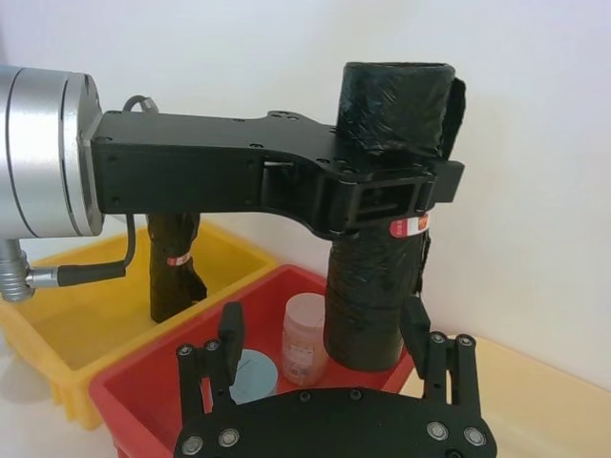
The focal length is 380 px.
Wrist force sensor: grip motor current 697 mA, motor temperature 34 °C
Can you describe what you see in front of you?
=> A black mechanical arm with a silver cylindrical part reaches across the view, next to a dark, shiny wrapped object with a small red and white label. Below are a yellow bin holding another dark object and a red bin with a pinkish container and a pale blue round item. The wall behind is plain and white, and black gripper fingers show at the bottom.
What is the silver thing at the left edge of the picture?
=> It is a rounded metal cylinder attached to the black arm-like part.
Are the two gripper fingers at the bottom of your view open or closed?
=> Open, spread apart
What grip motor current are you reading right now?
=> My grip motor current is 697 mA.
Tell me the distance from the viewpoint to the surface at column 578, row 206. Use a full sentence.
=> The depth of the surface at column 578, row 206 is 27.8 cm.
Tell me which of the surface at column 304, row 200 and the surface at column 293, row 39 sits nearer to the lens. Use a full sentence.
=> Of the surface at column 293, row 39 and the surface at column 304, row 200, the one nearer the lens is the surface at column 304, row 200.
